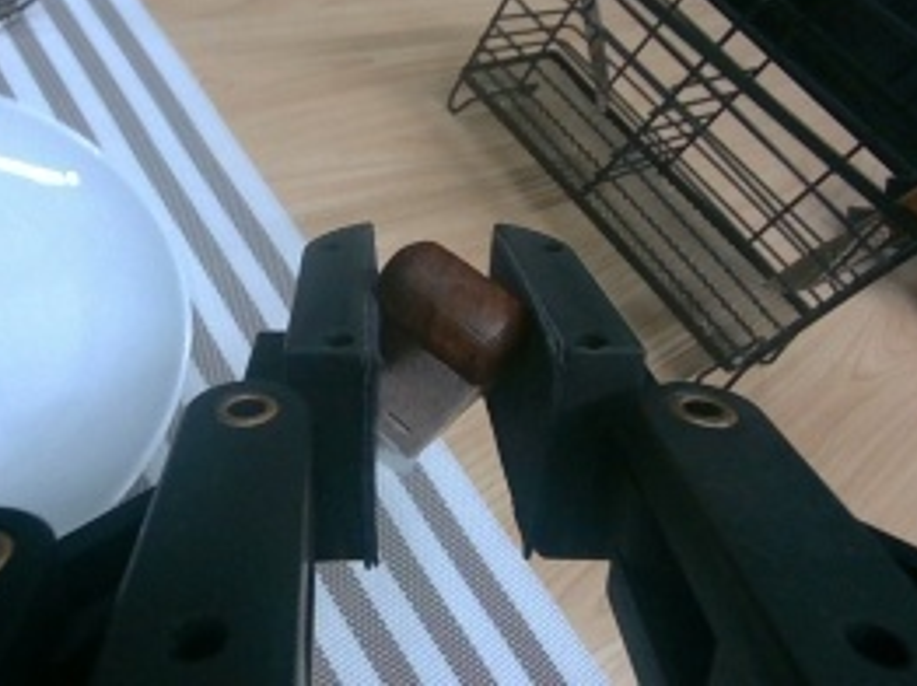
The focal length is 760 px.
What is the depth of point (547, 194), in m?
0.409
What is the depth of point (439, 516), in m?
0.273
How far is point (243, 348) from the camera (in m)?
0.287
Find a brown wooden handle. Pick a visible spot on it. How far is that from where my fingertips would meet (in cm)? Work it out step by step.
Where the fingertips would meet: pixel (429, 310), depth: about 11.2 cm
Brown wooden handle: pixel (446, 302), depth: about 9.3 cm
Ahead = object depth - fingertip depth = 9.3 - 11.2 = -1.9 cm
Right of the fingertips: about 0.0 cm
Down from the fingertips: about -0.2 cm
Distance = sqrt(ahead^2 + right^2 + down^2) = sqrt((-1.9)^2 + 0.0^2 + (-0.2)^2) = 1.9 cm
